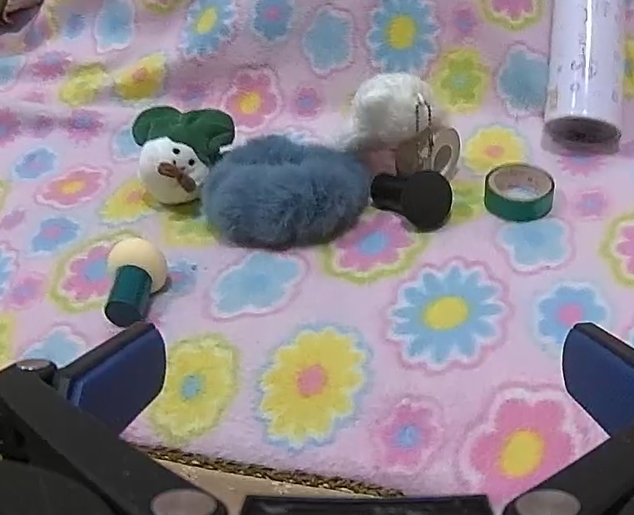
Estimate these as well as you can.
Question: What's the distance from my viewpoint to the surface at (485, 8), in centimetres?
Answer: 47.4 centimetres.

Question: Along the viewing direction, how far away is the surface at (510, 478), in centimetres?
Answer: 26.8 centimetres.

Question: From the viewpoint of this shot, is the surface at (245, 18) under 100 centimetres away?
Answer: Yep.

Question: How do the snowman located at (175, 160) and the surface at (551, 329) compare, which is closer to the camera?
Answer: The surface at (551, 329).

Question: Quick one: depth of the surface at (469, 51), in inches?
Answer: 19.3 inches.

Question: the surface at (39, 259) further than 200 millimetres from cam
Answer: Yep.

